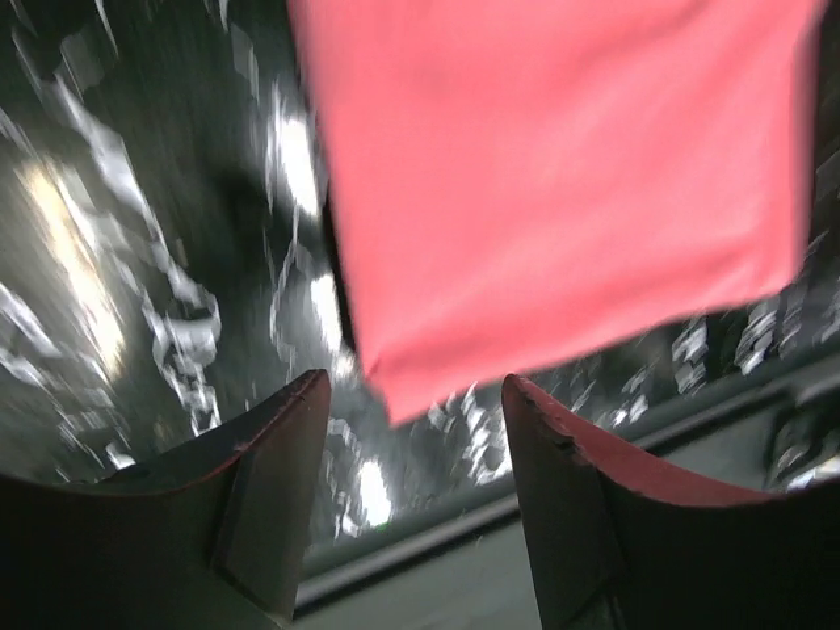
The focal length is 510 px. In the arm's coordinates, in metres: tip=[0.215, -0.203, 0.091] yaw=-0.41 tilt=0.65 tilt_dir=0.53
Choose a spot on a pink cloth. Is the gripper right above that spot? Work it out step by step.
Pink cloth: at (567, 176)
Going straight down, the gripper lands at: (340, 305)
Gap right in the image: about 0.104 m
Gap up in the image: about 0.052 m
Image right, in the arm's axes = (cos(yaw), sin(yaw)) = (cos(-0.41), sin(-0.41)) = (0.917, -0.399)
Image up, in the arm's axes = (-sin(yaw), cos(yaw)) = (0.399, 0.917)
Move = gap right * image right + gap up * image up = 0.104 * (0.917, -0.399) + 0.052 * (0.399, 0.917) = (0.116, 0.006) m
New position = tip + move = (0.215, -0.203) + (0.116, 0.006) = (0.331, -0.197) m
Length of the move = sqrt(0.116^2 + 0.006^2) = 0.116 m
Lined up (within 0.02 m)? 0.116 >= 0.02, so no
